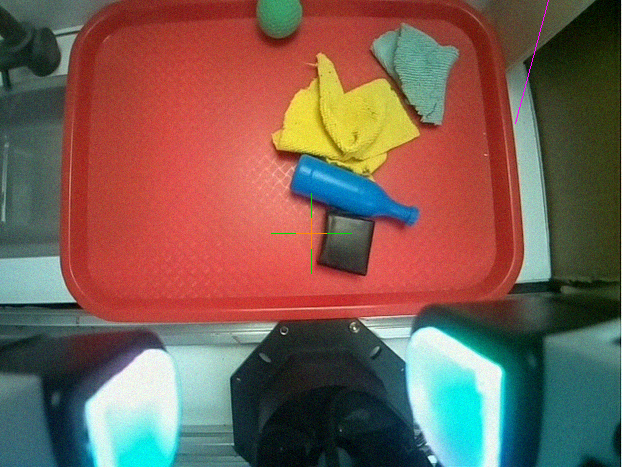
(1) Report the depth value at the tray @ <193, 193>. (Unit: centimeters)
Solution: 28.8
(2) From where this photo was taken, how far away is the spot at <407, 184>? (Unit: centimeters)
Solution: 29.2
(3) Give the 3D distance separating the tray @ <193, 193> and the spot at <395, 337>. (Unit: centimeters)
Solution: 22.2
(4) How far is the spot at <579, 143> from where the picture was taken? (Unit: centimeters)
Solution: 25.5
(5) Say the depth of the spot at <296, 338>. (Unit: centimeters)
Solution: 26.3
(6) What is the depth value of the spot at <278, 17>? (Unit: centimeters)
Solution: 27.1
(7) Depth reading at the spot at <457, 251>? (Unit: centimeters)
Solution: 29.0
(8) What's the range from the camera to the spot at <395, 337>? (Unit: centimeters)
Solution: 28.6
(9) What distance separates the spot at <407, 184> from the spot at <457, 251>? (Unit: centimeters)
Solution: 7.6
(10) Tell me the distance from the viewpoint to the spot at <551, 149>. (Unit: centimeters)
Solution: 28.8
